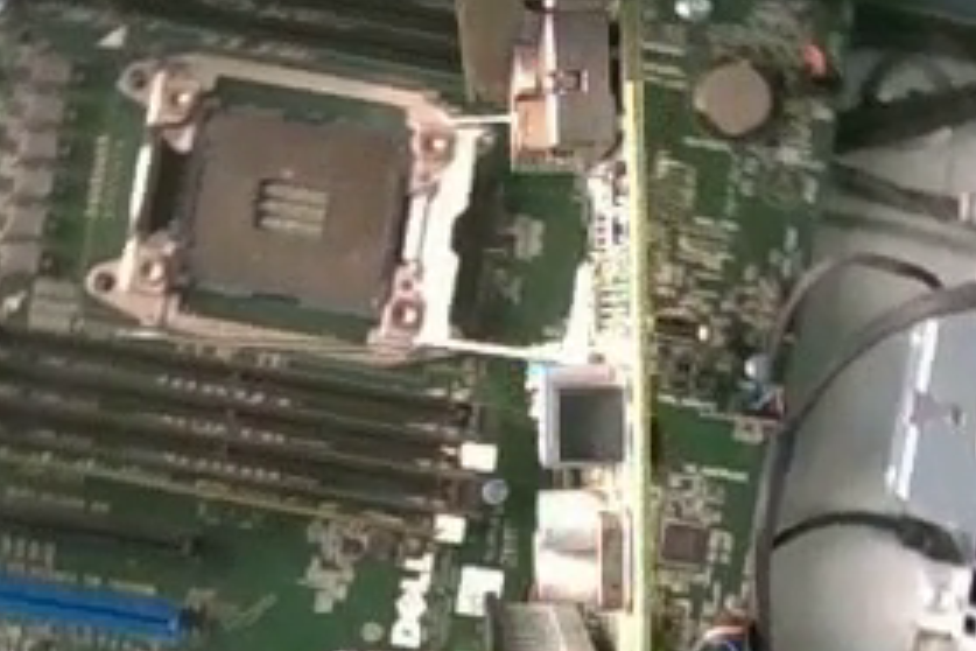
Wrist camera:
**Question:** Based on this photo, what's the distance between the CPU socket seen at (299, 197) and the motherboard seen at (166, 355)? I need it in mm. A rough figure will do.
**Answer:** 56

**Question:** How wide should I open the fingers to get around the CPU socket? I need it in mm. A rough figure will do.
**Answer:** 88

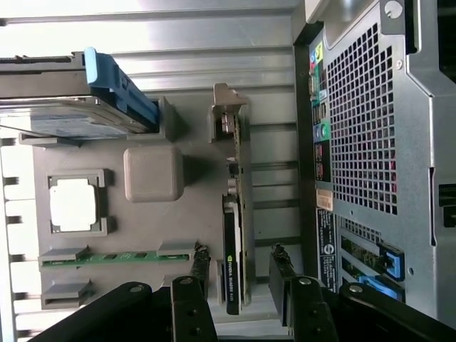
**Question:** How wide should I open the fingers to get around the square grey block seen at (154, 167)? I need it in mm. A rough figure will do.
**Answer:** 29

